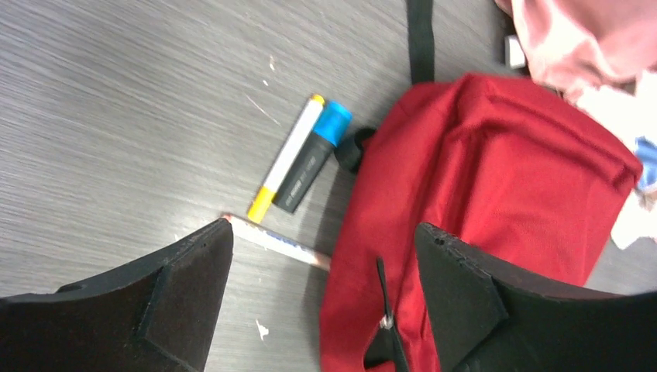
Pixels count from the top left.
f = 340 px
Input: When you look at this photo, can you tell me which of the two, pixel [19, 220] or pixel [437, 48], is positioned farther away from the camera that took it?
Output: Pixel [437, 48].
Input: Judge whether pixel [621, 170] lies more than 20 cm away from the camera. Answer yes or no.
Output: Yes.
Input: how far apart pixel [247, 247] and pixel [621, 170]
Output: 40.4 cm.
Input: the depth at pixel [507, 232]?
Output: 29.9 cm.
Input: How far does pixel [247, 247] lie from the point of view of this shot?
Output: 29.9 cm.
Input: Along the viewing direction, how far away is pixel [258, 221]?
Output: 29.2 cm.
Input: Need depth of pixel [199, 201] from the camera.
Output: 27.7 cm.
